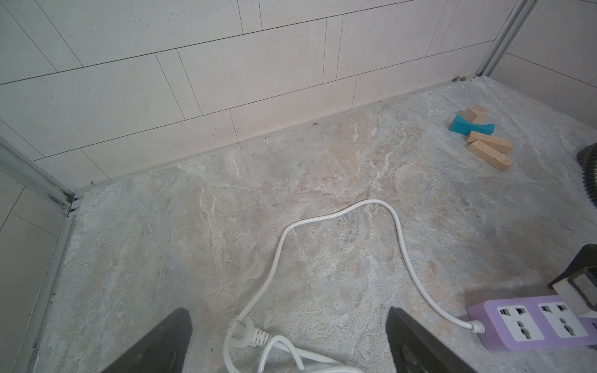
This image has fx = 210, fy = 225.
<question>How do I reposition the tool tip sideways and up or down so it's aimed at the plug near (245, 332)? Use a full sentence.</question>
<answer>The gripper is lined up with the plug near (245, 332) once it moves 0.055 m left and 0.173 m down.</answer>
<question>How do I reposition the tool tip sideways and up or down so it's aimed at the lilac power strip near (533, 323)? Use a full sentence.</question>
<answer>The gripper is lined up with the lilac power strip near (533, 323) once it moves 0.290 m right and 0.151 m down.</answer>
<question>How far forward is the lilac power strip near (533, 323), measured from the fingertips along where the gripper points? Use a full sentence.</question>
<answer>Projected onto the approach axis, the distance from the fingertips to the lilac power strip near (533, 323) comes to 0.095 m.</answer>
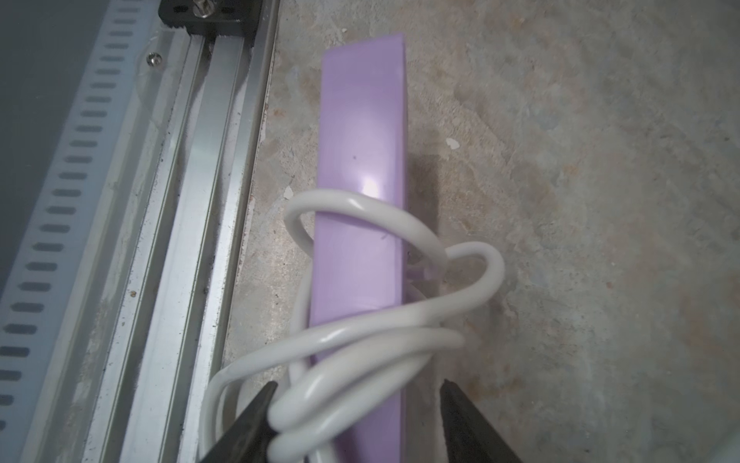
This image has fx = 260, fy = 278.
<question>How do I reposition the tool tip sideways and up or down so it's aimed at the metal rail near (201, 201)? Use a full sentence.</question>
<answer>The gripper is lined up with the metal rail near (201, 201) once it moves 0.103 m left and 0.037 m up.</answer>
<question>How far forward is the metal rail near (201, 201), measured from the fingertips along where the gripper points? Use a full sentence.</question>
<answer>Projected onto the approach axis, the distance from the fingertips to the metal rail near (201, 201) comes to 0.097 m.</answer>
